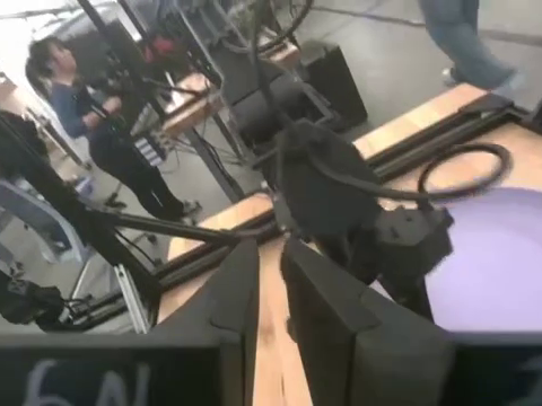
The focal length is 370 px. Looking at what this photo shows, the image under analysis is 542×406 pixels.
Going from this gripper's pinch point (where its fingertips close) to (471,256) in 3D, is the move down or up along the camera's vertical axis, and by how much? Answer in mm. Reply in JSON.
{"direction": "down", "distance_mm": 50}

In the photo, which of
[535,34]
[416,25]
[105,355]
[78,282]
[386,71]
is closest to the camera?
[105,355]

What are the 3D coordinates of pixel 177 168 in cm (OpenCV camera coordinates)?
(-94.3, -34.6, 360.6)

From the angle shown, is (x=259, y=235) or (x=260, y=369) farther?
(x=259, y=235)

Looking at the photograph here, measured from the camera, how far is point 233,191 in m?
2.32

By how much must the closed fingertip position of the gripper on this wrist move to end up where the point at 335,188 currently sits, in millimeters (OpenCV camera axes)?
(44, -29, 148)

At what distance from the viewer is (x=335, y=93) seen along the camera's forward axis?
2.67 m

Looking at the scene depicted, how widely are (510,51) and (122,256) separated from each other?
111.01 inches

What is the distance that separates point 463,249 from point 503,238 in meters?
0.05

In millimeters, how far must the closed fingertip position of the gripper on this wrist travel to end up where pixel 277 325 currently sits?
467

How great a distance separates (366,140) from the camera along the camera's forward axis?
816 millimetres

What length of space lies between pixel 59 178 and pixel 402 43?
3.64 m

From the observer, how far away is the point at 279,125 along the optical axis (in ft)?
1.03

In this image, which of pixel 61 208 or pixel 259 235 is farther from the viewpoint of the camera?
pixel 259 235

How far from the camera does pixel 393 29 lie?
154.45 inches

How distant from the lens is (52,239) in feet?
8.12

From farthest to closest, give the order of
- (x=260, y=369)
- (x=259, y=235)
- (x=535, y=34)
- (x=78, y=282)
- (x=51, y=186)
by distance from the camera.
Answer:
1. (x=78, y=282)
2. (x=535, y=34)
3. (x=259, y=235)
4. (x=51, y=186)
5. (x=260, y=369)

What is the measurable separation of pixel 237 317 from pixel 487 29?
352.6cm

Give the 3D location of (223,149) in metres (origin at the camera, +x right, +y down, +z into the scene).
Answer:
(-0.329, -0.361, 2.450)

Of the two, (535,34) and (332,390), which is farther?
(535,34)

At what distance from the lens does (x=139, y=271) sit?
2.341 ft

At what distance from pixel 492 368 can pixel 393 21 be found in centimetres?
467.2

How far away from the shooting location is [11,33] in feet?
10.81

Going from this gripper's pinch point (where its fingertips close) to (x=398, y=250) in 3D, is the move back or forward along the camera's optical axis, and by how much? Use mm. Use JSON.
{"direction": "forward", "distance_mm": 179}

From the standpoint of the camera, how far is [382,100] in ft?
9.26

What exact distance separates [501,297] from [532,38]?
2.76 metres

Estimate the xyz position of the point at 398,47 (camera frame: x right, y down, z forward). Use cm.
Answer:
(116.1, -143.3, 347.6)
